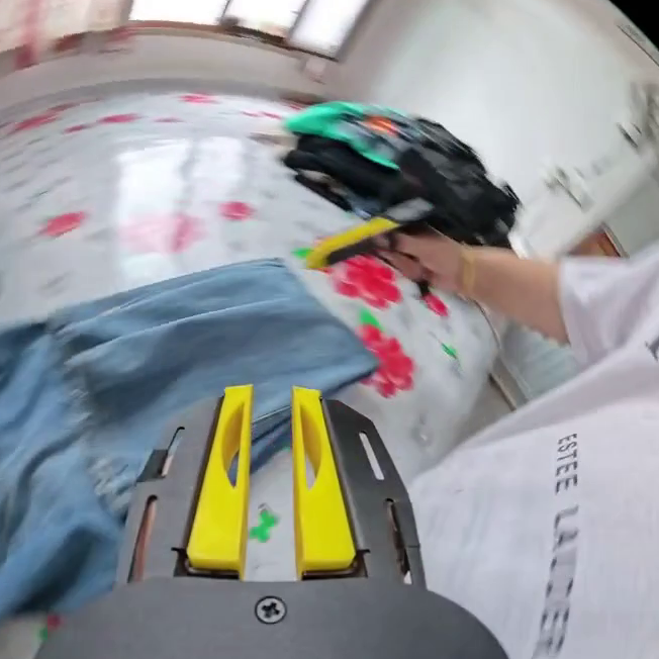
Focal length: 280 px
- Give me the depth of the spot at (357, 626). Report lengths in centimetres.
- Roughly 3 centimetres from the viewpoint.
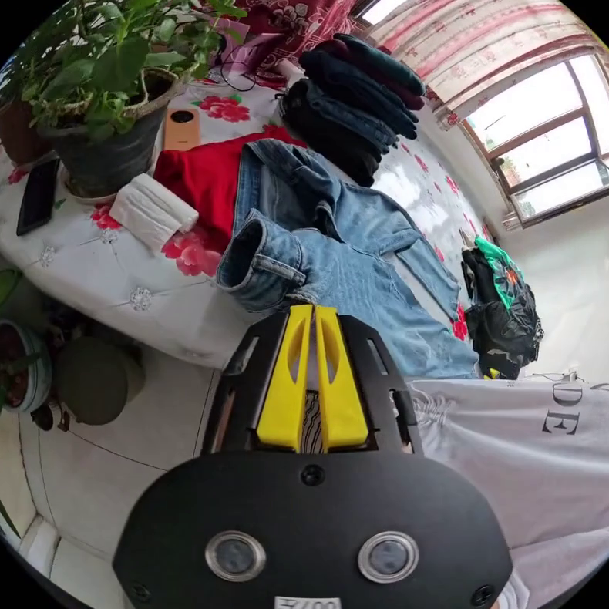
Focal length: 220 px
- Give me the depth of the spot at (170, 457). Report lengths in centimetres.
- Roughly 75 centimetres from the viewpoint.
